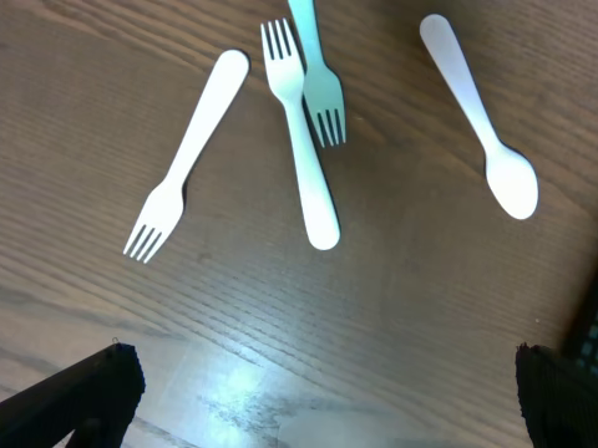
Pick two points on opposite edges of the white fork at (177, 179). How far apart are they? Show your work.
Actual span ≈ 16.3 cm
Edges: (138, 259), (241, 53)
Apparent span = sqrt((241 - 138)^2 + (259 - 53)^2) = 230 px
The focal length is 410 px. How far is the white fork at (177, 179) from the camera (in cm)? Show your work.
Distance = focal length * actual span / apparent span = 410 * 16.3 / 230 = 29.1 cm
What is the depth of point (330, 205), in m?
0.286
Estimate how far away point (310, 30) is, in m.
0.287
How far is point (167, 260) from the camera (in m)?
0.286
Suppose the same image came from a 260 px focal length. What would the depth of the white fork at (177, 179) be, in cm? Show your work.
Distance = focal length * actual span / apparent span = 260 * 16.3 / 230 = 18.4 cm
